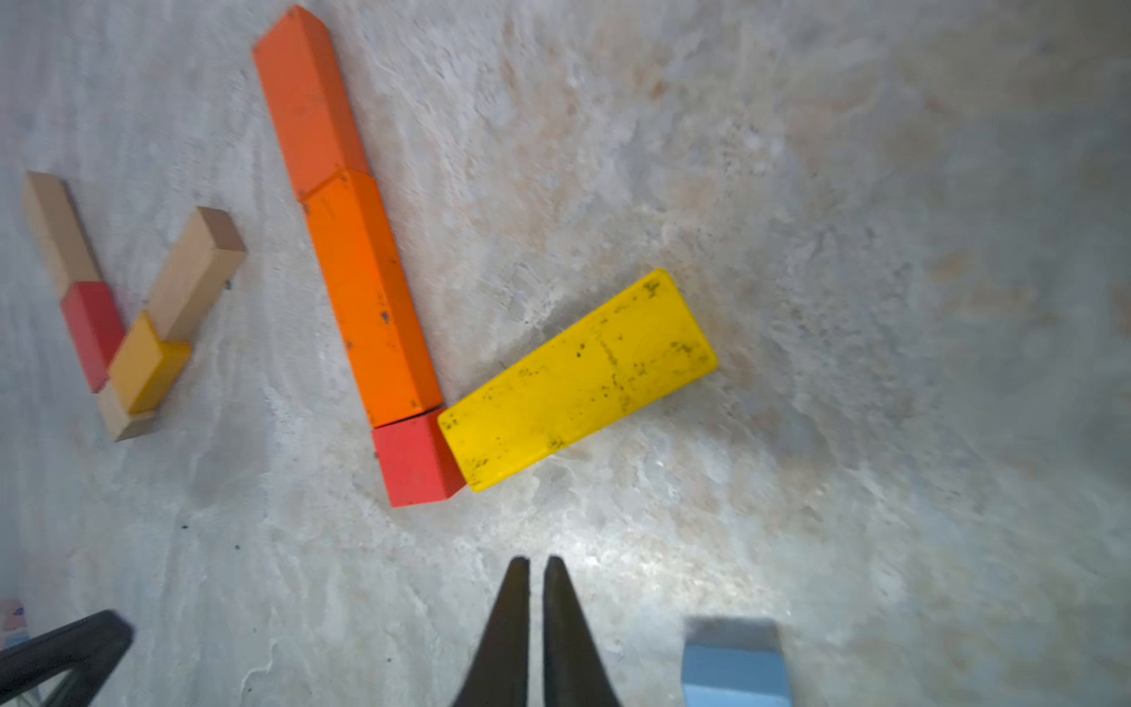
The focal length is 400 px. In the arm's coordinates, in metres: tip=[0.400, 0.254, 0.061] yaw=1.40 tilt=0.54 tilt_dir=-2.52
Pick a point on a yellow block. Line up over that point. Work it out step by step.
Yellow block: at (577, 379)
Going straight down, the gripper lands at: (596, 495)
Error right in the picture ≈ -0.003 m
Error up in the picture ≈ 0.040 m
Picture right, in the arm's axes = (cos(yaw), sin(yaw)) = (cos(1.40), sin(1.40)) = (0.170, 0.985)
Picture up, in the arm's axes = (-sin(yaw), cos(yaw)) = (-0.985, 0.170)
Move = error right × picture right + error up × picture up = -0.003 × (0.170, 0.985) + 0.040 × (-0.985, 0.170) = (-0.040, 0.004) m
Goal = tip + move = (0.400, 0.254) + (-0.040, 0.004) = (0.360, 0.258) m
Distance to move = √((-0.040)² + 0.004²) = 0.040 m
Lined up before moving (within 0.02 m)? 0.040 ≥ 0.02, so no
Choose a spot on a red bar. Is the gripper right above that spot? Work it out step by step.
Red bar: at (91, 333)
Going straight down, the gripper lands at: (596, 495)
Error right in the picture ≈ -0.310 m
Error up in the picture ≈ 0.046 m
Picture right, in the arm's axes = (cos(yaw), sin(yaw)) = (cos(1.40), sin(1.40)) = (0.170, 0.985)
Picture up, in the arm's axes = (-sin(yaw), cos(yaw)) = (-0.985, 0.170)
Move = error right × picture right + error up × picture up = -0.310 × (0.170, 0.985) + 0.046 × (-0.985, 0.170) = (-0.098, -0.298) m
Goal = tip + move = (0.400, 0.254) + (-0.098, -0.298) = (0.302, -0.044) m
Distance to move = √((-0.098)² + (-0.298)²) = 0.314 m
Lined up (within 0.02 m)? 0.314 ≥ 0.02, so no
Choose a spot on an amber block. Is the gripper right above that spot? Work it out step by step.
Amber block: at (147, 361)
Going straight down, the gripper lands at: (596, 495)
Error right in the picture ≈ -0.250 m
Error up in the picture ≈ 0.033 m
Picture right, in the arm's axes = (cos(yaw), sin(yaw)) = (cos(1.40), sin(1.40)) = (0.170, 0.985)
Picture up, in the arm's axes = (-sin(yaw), cos(yaw)) = (-0.985, 0.170)
Move = error right × picture right + error up × picture up = -0.250 × (0.170, 0.985) + 0.033 × (-0.985, 0.170) = (-0.075, -0.241) m
Goal = tip + move = (0.400, 0.254) + (-0.075, -0.241) = (0.325, 0.013) m
Distance to move = √((-0.075)² + (-0.241)²) = 0.252 m
Lined up (within 0.02 m)? 0.252 ≥ 0.02, so no
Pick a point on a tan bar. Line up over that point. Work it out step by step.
Tan bar: at (195, 276)
Going straight down, the gripper lands at: (596, 495)
Error right in the picture ≈ -0.198 m
Error up in the picture ≈ 0.075 m
Picture right, in the arm's axes = (cos(yaw), sin(yaw)) = (cos(1.40), sin(1.40)) = (0.170, 0.985)
Picture up, in the arm's axes = (-sin(yaw), cos(yaw)) = (-0.985, 0.170)
Move = error right × picture right + error up × picture up = -0.198 × (0.170, 0.985) + 0.075 × (-0.985, 0.170) = (-0.108, -0.182) m
Goal = tip + move = (0.400, 0.254) + (-0.108, -0.182) = (0.292, 0.072) m
Distance to move = √((-0.108)² + (-0.182)²) = 0.212 m
Lined up before moving (within 0.02 m)? 0.212 ≥ 0.02, so no
